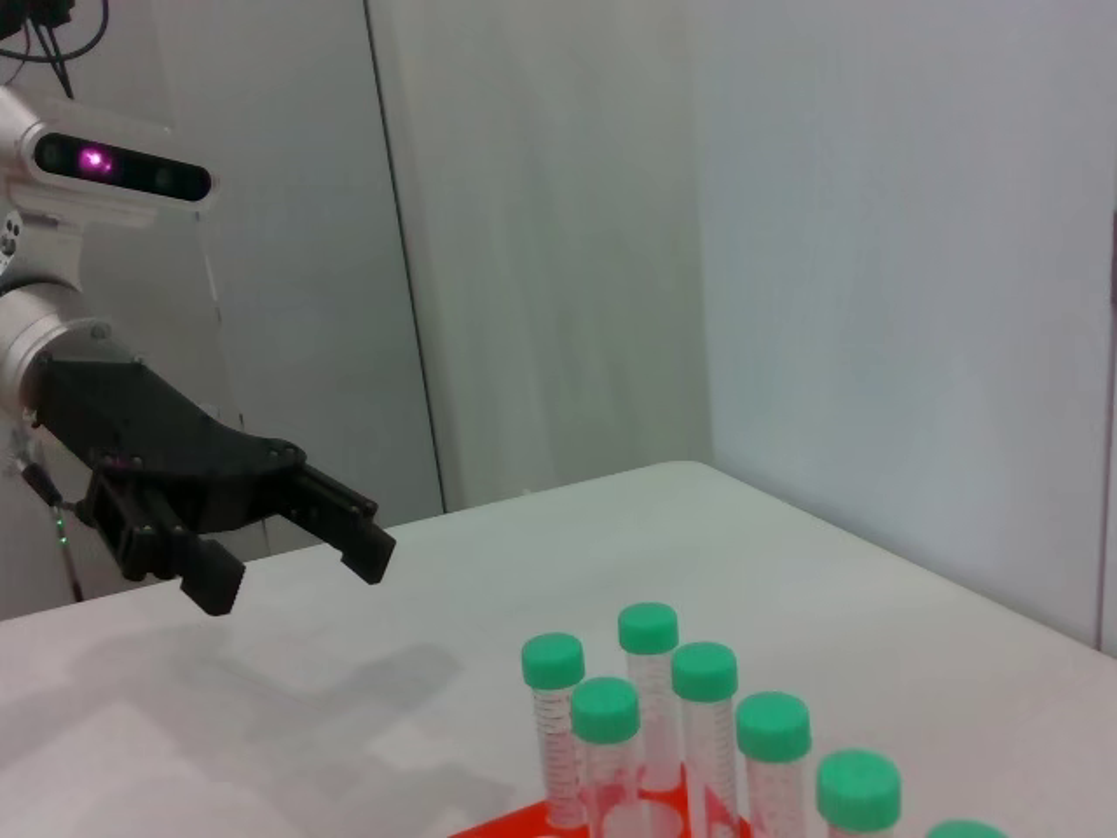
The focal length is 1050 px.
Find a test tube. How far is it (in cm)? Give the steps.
Pixel: (774, 720)
Edges: (746, 764), (803, 764)
Size in the image = 803 − 746 = 57 px
Real size ≈ 1.8 cm
Distance from the camera = focal length × real size ÷ size in the image = 1050 × 1.8 ÷ 57 = 33.2 cm
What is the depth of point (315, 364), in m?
1.967
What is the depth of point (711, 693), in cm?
37.2
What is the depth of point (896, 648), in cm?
57.9
